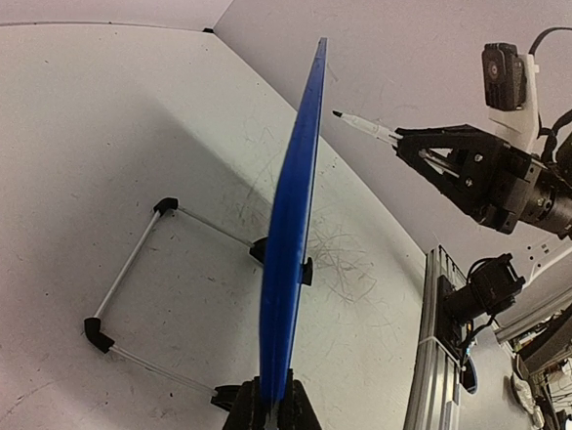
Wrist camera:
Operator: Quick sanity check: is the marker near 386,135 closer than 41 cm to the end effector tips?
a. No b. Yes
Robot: b.
